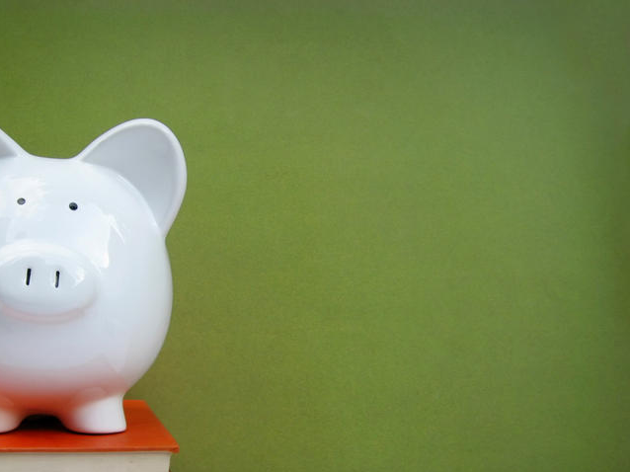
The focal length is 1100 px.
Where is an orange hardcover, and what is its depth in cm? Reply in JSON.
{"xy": [30, 441], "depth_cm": 54.1}
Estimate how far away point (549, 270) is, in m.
0.756
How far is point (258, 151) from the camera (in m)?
0.740
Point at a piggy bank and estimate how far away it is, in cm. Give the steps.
Pixel: (42, 271)
Edge pixels: (13, 428), (51, 158)
Size in the image = √((51 − 13)² + (428 − 158)²) = 273 px
Real size ≈ 13.3 cm
Depth = focal length × real size ÷ size in the image = 1100 × 13.3 ÷ 273 = 53.6 cm
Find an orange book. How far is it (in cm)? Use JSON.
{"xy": [28, 462], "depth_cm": 52.7}
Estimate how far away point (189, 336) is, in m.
0.723
